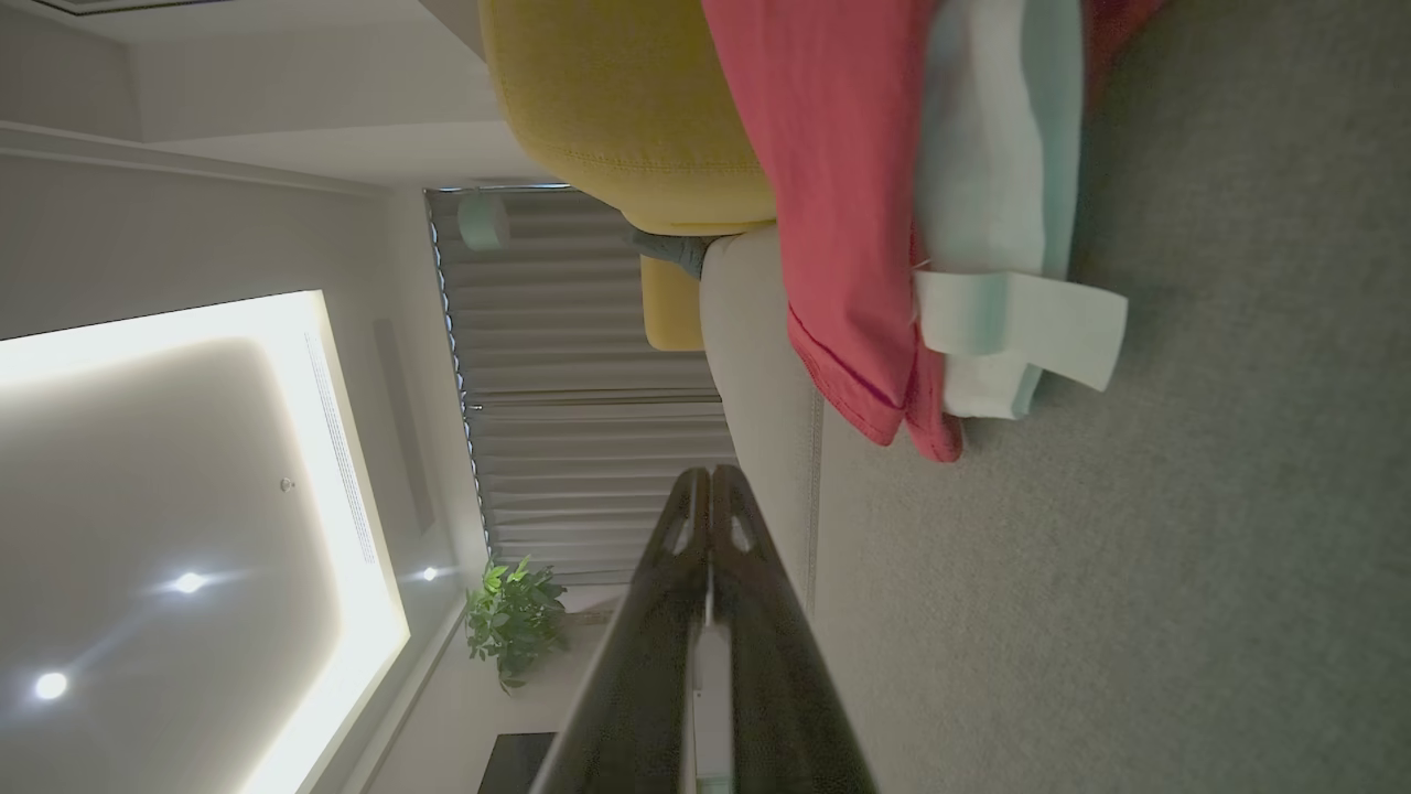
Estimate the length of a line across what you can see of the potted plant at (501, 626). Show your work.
Actual size ≈ 73.2 cm
Opposite edges: (472, 653), (553, 582)
Size in pixels = sqrt((553 - 472)^2 + (653 - 582)^2) = 108 px
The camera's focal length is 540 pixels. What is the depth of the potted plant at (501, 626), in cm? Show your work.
Depth = focal length * actual size / size in pixels = 540 * 73.2 / 108 = 366.0 cm
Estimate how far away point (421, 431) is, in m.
4.022
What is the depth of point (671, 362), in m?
3.968
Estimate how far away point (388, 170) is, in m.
2.648
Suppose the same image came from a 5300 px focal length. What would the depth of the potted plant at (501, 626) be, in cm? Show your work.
Depth = focal length * actual size / size in pixels = 5300 * 73.2 / 108 = 3592.2 cm
